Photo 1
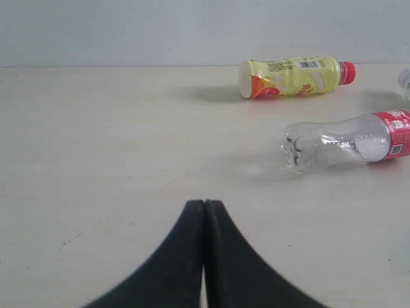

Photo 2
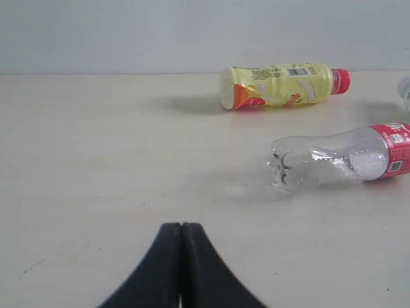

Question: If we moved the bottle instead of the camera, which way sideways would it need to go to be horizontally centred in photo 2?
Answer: left

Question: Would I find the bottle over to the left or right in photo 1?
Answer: right

